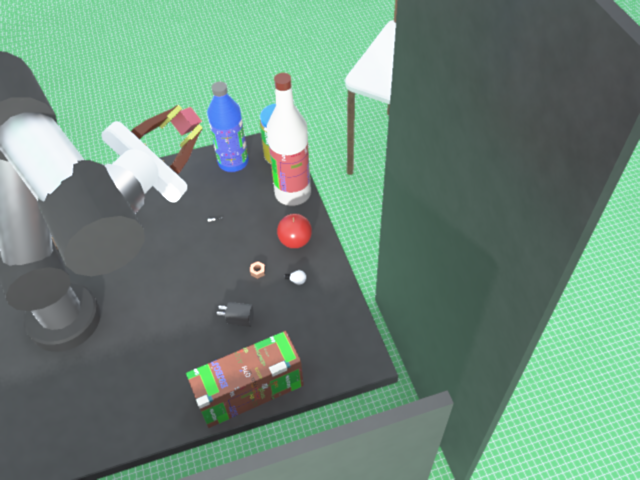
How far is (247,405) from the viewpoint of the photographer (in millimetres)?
1097

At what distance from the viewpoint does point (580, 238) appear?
3.096ft

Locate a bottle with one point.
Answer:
(288,146)

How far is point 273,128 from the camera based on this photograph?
1226mm

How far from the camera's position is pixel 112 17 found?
3316mm

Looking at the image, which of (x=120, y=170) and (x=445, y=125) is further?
(x=445, y=125)

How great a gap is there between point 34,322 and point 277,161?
52.9 cm

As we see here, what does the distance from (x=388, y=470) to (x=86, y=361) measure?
55.5 cm

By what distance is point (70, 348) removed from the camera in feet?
3.889

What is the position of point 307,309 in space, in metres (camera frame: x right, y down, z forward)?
(-0.023, 0.128, 1.227)

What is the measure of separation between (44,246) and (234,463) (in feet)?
1.476

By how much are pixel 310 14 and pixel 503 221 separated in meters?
2.410

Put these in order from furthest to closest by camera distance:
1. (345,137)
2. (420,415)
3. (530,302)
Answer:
(345,137) → (530,302) → (420,415)

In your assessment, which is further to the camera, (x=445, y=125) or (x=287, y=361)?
(x=445, y=125)

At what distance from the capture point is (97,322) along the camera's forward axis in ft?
3.974

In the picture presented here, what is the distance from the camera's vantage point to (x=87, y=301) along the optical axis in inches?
47.62

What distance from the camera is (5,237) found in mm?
987

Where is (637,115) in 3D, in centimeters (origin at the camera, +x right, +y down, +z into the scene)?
(36.1, -14.1, 75.7)

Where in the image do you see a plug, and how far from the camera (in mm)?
(238,314), 1182 mm
